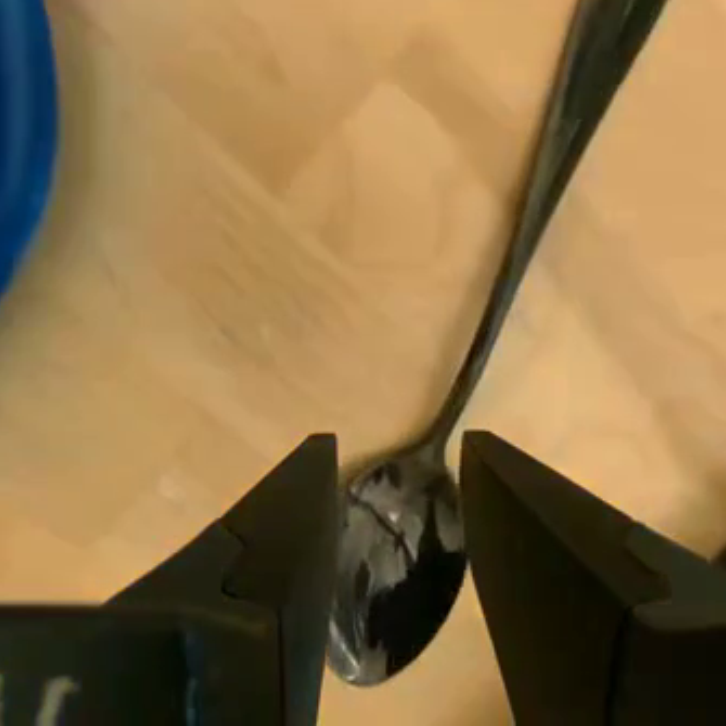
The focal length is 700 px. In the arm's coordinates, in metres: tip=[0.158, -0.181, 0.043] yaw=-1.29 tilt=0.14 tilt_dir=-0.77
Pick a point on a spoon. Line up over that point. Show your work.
Spoon: pixel (399, 571)
Spot straight below the gripper: (342, 346)
Gap right in the picture: about 0.016 m
Gap up in the picture: about -0.061 m
Picture right, in the arm's axes = (cos(yaw), sin(yaw)) = (cos(-1.29), sin(-1.29)) = (0.277, -0.961)
Picture up, in the arm's axes = (-sin(yaw), cos(yaw)) = (0.961, 0.277)
Move = gap right * picture right + gap up * picture up = 0.016 * (0.277, -0.961) + (-0.061) * (0.961, 0.277) = (-0.054, -0.032) m
Goal = tip + move = (0.158, -0.181) + (-0.054, -0.032) = (0.104, -0.213) m
Distance to move = sqrt((-0.054)^2 + (-0.032)^2) = 0.063 m
Already lined up (within 0.02 m)? 0.063 >= 0.02, so no
